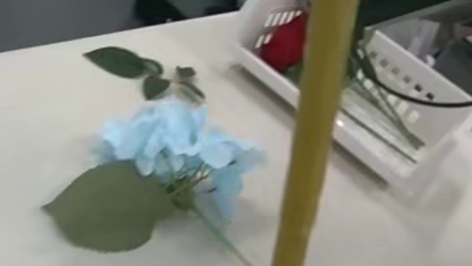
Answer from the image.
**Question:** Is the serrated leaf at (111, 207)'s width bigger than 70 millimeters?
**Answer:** Yes.

